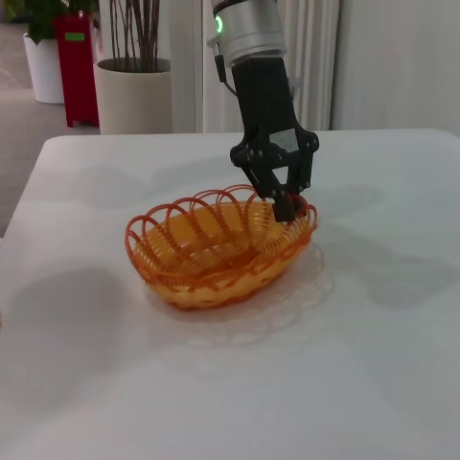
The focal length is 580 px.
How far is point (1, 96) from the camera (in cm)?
374.0
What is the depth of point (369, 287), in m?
0.477
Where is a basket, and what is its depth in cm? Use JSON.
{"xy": [207, 249], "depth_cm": 51.9}
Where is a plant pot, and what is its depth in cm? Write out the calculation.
Position in the image: (43, 57)
Opposite edges: (40, 41), (48, 102)
Size in pixels = sqrt((48 - 40)^2 + (102 - 41)^2) = 62 px
True size ≈ 36.1 cm
Distance = focal length * true size / size in pixels = 580 * 36.1 / 62 = 337.7 cm
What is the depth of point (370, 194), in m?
0.659
